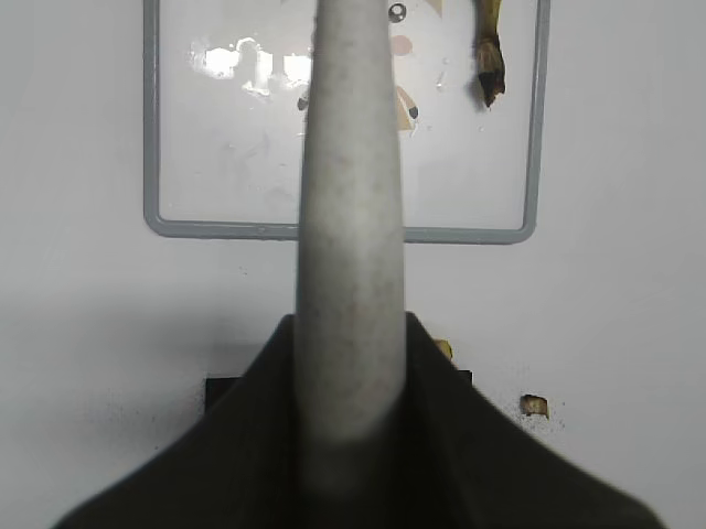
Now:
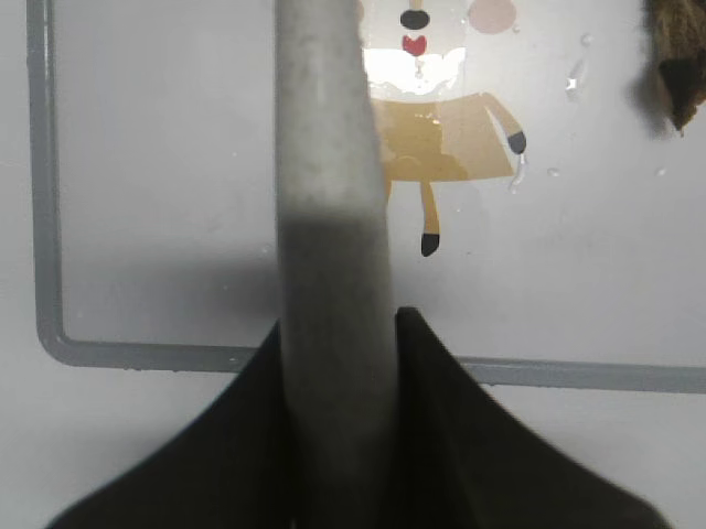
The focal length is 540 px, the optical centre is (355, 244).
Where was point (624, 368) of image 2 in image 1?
[467, 231]
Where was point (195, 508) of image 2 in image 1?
on the gripper
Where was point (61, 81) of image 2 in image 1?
[159, 67]
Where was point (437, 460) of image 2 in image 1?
on the gripper
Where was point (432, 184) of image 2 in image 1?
hidden
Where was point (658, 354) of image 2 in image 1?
[483, 223]
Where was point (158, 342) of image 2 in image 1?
[215, 222]
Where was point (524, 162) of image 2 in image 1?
[417, 122]
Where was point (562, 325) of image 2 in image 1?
[436, 209]
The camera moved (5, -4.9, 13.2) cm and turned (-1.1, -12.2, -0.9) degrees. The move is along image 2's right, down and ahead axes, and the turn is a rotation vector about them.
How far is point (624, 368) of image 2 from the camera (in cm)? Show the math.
Match in image 1: (467, 231)
Lens distortion: small
With the camera's turn undone = (467, 231) rotated by (1.1, 12.2, 0.9) degrees = (595, 222)
Parallax in y = 222 − 368 = -146 px
Pixels from centre = 222 − 244 = -22 px
Depth = (focal length × move down − pixels from centre × move ahead) ÷ parallax = (540 × (-4.9) − (-22) × 13.2) ÷ (-146) = (-2646 − (-290.4)) ÷ (-146) = -2355.6 ÷ (-146) = 16.1 cm
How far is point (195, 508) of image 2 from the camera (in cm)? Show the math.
Match in image 1: it moves with the camera, so can't triangulate
Depth by eye ≈ 5.8 cm
